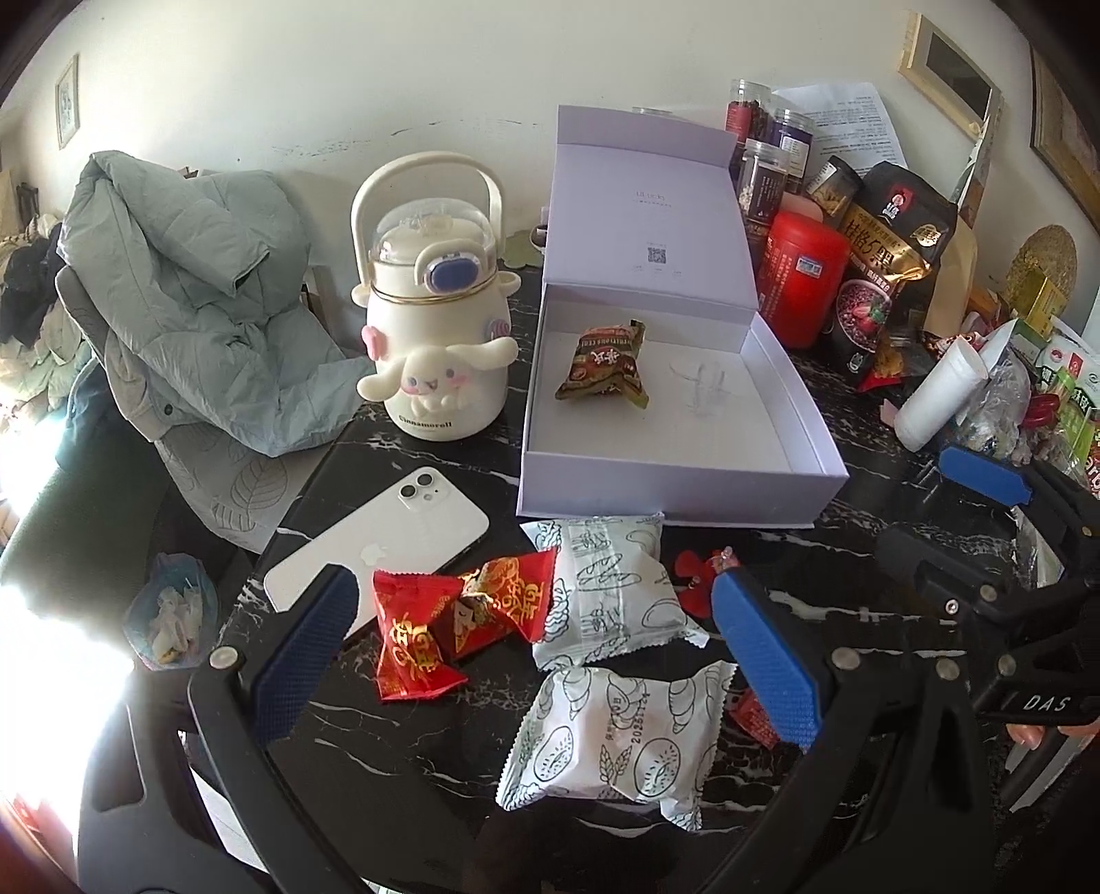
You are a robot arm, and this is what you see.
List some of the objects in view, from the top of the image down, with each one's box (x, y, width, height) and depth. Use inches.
- lavender gift box: [517, 107, 331, 420]; 15.8 in
- white cartoon water bottle: [351, 151, 169, 290]; 9.3 in
- red plastic jar: [757, 211, 93, 138]; 14.5 in
- brown snack packet: [555, 320, 94, 88]; 12.4 in
- white smartphone: [263, 467, 227, 169]; 10.2 in
- white snack packet: [520, 514, 190, 156]; 7.2 in
- red snack packet: [462, 547, 96, 95]; 8.1 in
- red snack packet: [674, 547, 66, 71]; 9.0 in
- red snack packet: [373, 570, 95, 131]; 7.2 in
- red snack packet: [430, 593, 84, 67]; 8.2 in
- white snack packet: [496, 661, 240, 170]; 5.8 in
- red snack packet: [730, 688, 50, 62]; 7.0 in

